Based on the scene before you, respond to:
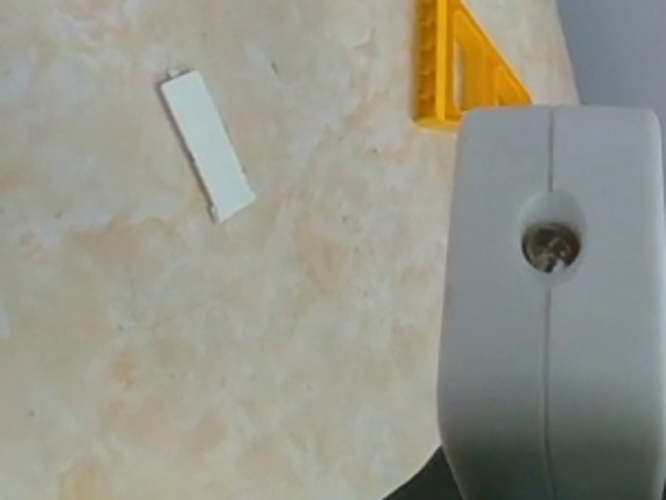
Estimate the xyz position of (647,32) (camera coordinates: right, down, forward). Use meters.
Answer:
(0.269, -0.190, 0.798)

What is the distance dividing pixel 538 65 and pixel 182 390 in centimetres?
44.0

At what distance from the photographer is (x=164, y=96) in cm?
42.7

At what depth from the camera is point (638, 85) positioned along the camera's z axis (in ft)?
2.684

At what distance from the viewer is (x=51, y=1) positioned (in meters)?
0.392

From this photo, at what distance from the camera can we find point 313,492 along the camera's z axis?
0.464 meters

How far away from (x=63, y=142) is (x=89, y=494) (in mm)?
128

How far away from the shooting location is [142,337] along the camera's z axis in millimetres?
401

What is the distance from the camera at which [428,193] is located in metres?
0.579

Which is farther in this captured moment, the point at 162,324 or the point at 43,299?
the point at 162,324

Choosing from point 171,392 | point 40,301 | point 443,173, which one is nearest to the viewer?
point 40,301

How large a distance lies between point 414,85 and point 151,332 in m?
0.254

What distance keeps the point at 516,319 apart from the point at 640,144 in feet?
0.067

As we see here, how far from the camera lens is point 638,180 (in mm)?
84

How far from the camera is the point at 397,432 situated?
0.521 m

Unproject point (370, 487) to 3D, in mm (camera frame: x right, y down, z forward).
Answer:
(20, 122, 499)

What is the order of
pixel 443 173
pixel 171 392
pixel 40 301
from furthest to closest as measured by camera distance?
pixel 443 173
pixel 171 392
pixel 40 301

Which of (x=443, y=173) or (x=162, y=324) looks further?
(x=443, y=173)

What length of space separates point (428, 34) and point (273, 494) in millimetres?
298

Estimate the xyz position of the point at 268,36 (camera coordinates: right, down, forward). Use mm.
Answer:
(-27, -102, 486)

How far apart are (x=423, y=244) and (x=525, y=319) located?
489 millimetres

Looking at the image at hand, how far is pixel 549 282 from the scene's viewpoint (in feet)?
0.268
